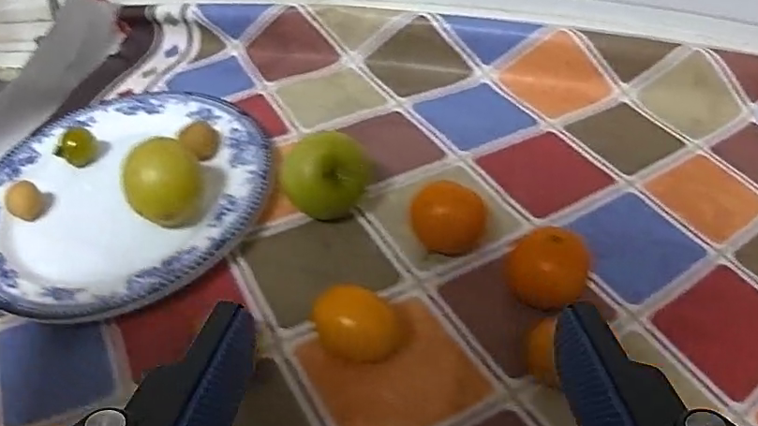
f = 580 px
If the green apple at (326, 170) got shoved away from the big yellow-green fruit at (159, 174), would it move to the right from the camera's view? yes
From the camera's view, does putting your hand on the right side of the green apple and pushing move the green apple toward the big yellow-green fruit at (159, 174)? yes
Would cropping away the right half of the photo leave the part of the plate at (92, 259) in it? yes
